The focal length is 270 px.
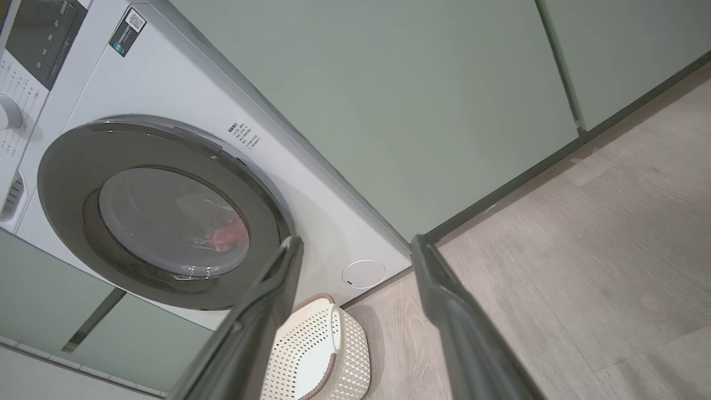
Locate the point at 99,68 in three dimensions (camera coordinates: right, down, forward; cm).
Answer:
(-39.9, -24.3, 39.4)

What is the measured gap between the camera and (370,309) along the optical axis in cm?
77.4

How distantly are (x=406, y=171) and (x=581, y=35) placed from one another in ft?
1.22

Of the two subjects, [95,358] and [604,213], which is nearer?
[604,213]

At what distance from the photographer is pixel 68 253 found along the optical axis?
24.47 inches

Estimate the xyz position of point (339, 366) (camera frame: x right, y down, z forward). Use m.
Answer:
(-0.035, 0.285, 0.543)

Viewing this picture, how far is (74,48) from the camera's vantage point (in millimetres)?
376

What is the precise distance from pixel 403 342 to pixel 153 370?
1.02 metres

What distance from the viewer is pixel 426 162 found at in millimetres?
557

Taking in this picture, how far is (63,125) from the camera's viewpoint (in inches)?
17.34

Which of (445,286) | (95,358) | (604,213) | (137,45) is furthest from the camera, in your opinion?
(95,358)

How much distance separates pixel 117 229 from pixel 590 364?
3.110ft

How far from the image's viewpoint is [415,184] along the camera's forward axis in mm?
585

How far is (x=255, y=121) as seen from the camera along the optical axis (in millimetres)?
466

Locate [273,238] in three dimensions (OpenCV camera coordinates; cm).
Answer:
(-17.9, 2.9, 58.1)

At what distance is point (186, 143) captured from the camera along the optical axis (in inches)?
17.45

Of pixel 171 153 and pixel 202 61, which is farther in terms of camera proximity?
pixel 171 153

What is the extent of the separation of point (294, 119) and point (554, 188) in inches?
23.43

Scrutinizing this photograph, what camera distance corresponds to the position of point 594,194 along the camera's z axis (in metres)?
0.55

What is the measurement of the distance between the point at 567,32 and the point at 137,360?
1.52 m

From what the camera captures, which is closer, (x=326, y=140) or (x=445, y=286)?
(x=445, y=286)

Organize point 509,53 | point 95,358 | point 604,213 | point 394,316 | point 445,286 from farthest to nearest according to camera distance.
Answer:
point 95,358, point 394,316, point 604,213, point 509,53, point 445,286

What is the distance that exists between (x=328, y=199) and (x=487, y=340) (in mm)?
525
